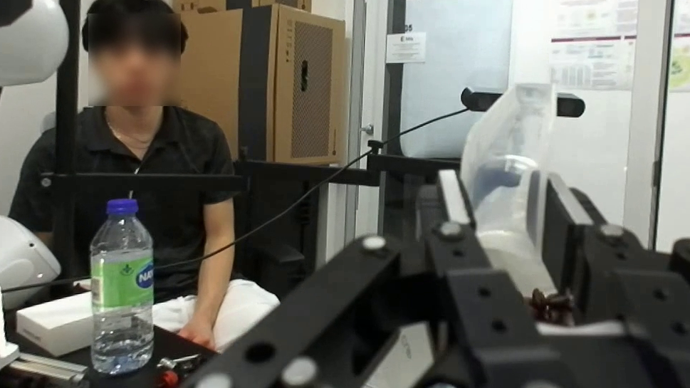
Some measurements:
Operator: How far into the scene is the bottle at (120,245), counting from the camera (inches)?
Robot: I'd estimate 25.3 in.
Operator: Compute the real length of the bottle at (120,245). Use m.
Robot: Around 0.211 m, longest side.
